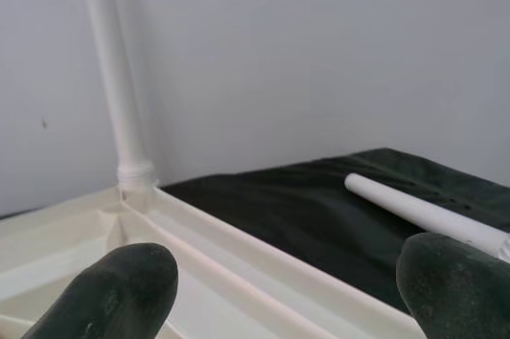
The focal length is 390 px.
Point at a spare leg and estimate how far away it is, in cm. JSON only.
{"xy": [423, 213], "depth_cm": 44.2}
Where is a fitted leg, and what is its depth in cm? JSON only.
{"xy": [120, 91], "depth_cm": 47.2}
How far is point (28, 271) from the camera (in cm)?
38.2
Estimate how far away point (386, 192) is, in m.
0.498
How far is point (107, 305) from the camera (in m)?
0.067
